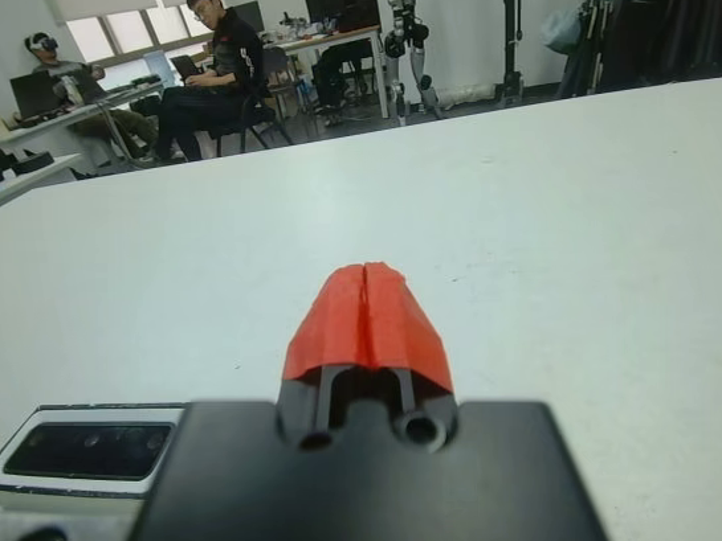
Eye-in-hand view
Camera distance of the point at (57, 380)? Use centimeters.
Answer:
That's 26.4 centimeters.
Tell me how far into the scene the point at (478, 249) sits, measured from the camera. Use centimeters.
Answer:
The camera is 29.5 centimeters from the point at (478, 249).
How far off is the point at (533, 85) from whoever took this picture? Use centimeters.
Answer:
Estimated at 309.1 centimeters.
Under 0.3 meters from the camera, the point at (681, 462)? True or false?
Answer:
true
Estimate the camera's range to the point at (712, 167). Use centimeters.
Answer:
Roughly 32.7 centimeters.
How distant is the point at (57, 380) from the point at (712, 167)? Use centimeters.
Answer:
I'd say 52.5 centimeters.
